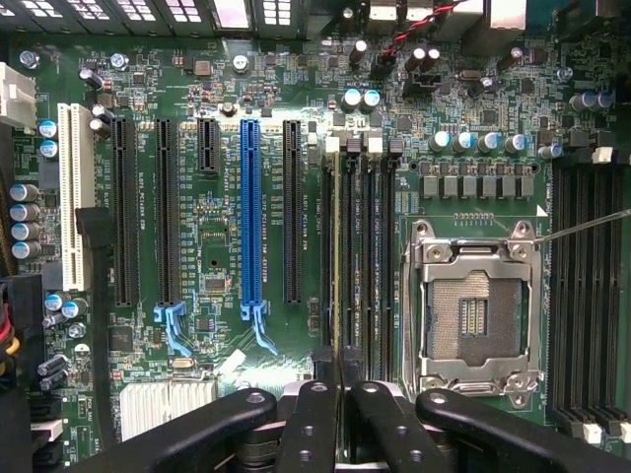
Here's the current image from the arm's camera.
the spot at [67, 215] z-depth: 176 mm
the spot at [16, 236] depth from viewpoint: 181 mm
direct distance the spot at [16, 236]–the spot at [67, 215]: 30 mm
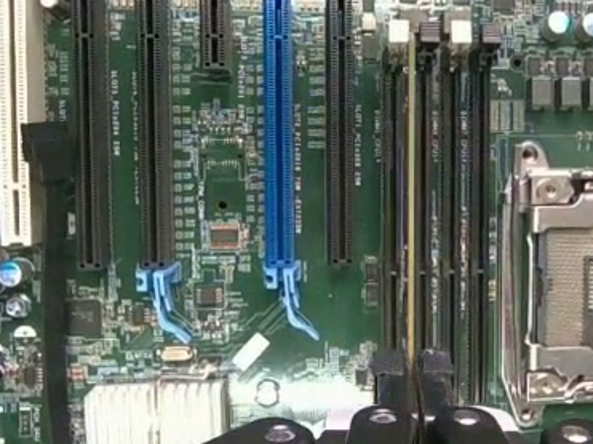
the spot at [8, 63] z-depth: 202 mm
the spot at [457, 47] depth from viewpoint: 196 mm
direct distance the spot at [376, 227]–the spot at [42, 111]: 117 mm
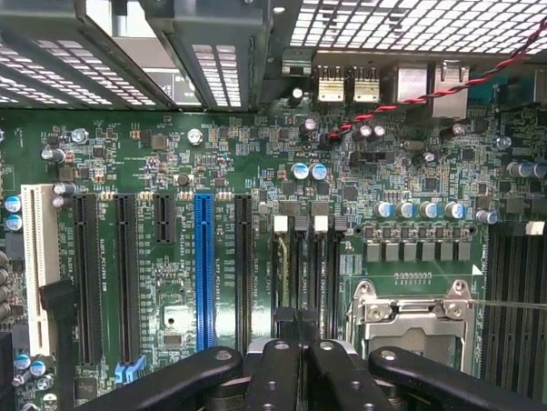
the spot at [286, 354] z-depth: 102 mm
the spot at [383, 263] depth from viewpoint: 200 mm
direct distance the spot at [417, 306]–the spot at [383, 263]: 31 mm
